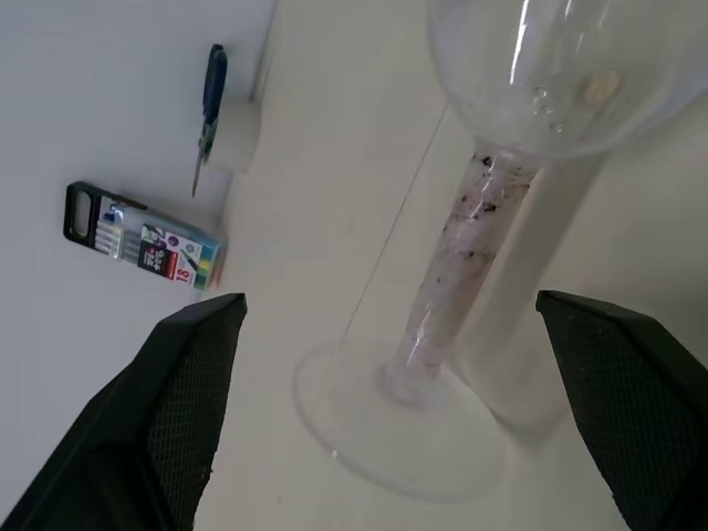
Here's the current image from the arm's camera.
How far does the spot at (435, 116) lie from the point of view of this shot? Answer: The camera is 8.1 inches from the spot at (435, 116).
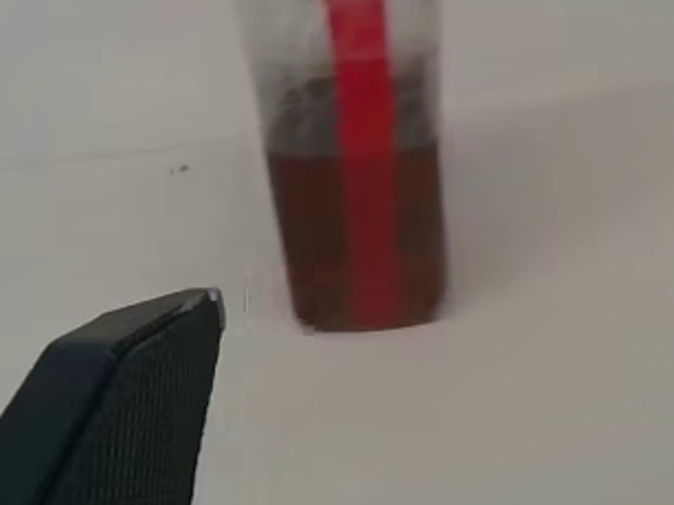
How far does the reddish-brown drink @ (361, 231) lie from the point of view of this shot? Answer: The camera is 8.4 inches from the reddish-brown drink @ (361, 231).
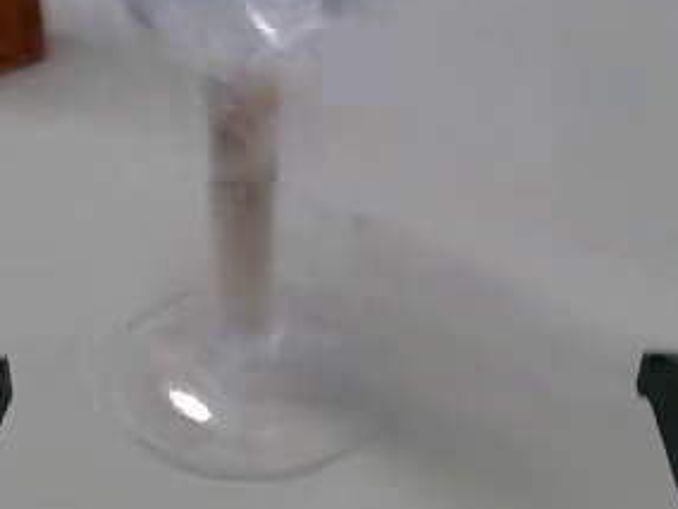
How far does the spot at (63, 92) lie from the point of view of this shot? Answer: The camera is 14.0 inches from the spot at (63, 92).
